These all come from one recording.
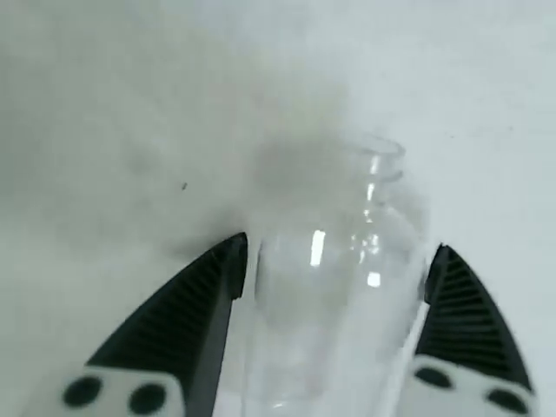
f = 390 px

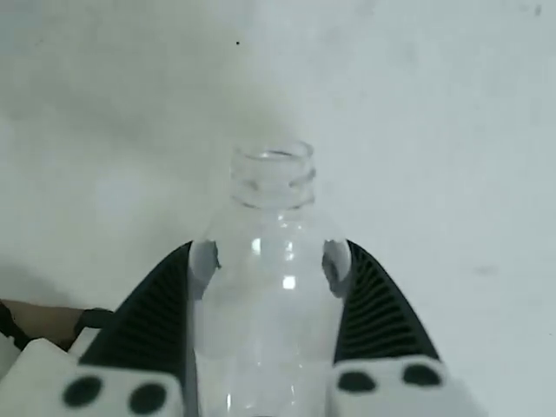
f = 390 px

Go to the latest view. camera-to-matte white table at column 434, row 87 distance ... 140 mm
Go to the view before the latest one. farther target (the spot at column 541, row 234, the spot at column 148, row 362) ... the spot at column 541, row 234
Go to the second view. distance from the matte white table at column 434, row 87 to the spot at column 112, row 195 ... 130 mm
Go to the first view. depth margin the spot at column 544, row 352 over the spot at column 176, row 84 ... 58 mm
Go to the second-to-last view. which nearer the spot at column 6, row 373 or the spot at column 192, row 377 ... the spot at column 192, row 377
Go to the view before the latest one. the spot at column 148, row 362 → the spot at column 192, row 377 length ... 10 mm
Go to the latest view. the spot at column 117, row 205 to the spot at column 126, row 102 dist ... 43 mm
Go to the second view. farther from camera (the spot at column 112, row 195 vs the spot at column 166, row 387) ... the spot at column 112, row 195
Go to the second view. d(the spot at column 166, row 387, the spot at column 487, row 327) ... 173 mm
